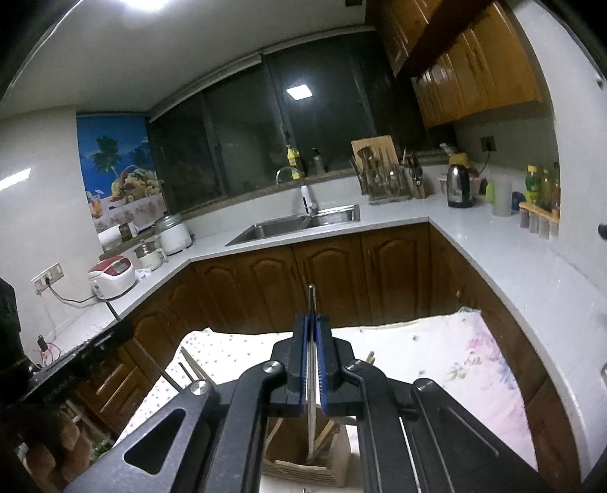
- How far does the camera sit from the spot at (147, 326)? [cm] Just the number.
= 97
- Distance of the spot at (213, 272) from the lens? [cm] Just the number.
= 138
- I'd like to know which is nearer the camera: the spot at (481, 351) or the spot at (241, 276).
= spot at (481, 351)
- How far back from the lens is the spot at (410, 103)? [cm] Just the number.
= 135
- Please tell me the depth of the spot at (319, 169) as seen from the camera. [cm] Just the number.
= 160
